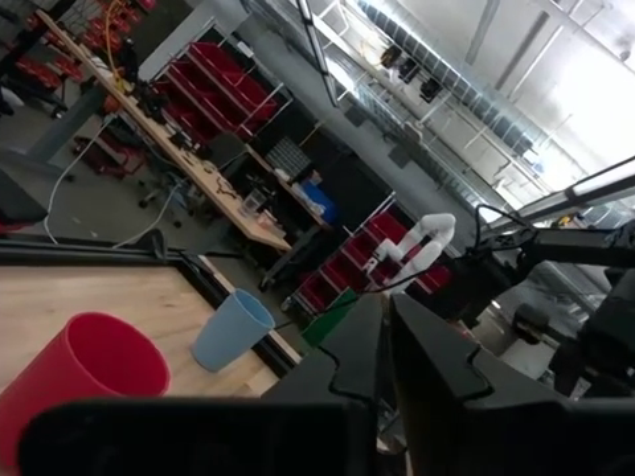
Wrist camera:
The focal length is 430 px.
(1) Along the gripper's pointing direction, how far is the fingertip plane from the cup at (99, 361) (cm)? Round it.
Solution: ~20 centimeters
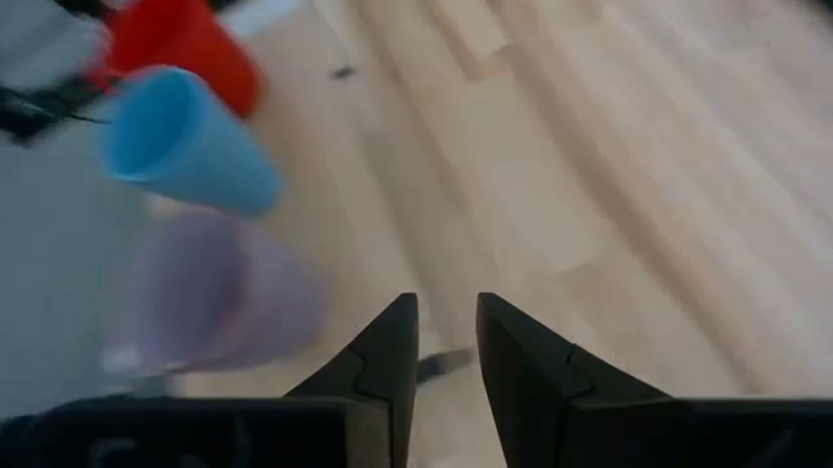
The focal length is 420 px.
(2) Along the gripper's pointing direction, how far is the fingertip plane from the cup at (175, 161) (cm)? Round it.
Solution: ~15 centimeters
